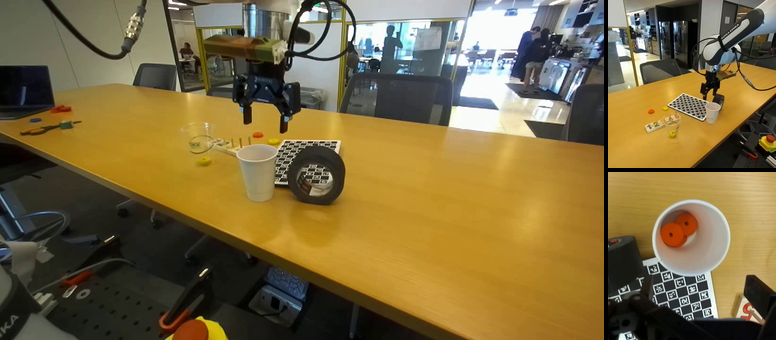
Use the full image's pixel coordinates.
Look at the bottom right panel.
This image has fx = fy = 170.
the depth at the spot at pixel (733, 179)? I need it in meters. Answer in JSON.
Answer: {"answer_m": 0.292}
How far into the scene is the spot at pixel (682, 284), counting from the camera? I need it in meters. Answer in JSON.
Answer: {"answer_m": 0.317}
Tell me the depth offset from the spot at pixel (765, 311) to the spot at pixel (750, 209). I need it in meters. Answer in JSON.
Answer: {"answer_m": 0.175}
What's nearer the camera in this picture, the opaque white cup at (707, 251) or the spot at pixel (698, 326)? Answer in JSON.
Answer: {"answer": "spot at pixel (698, 326)"}
What distance separates the spot at pixel (671, 244) from the camera? I need it in meters. Answer in JSON.
Answer: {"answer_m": 0.266}
depth of the spot at pixel (672, 207)
I need it in meters. Answer in JSON.
Answer: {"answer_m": 0.180}
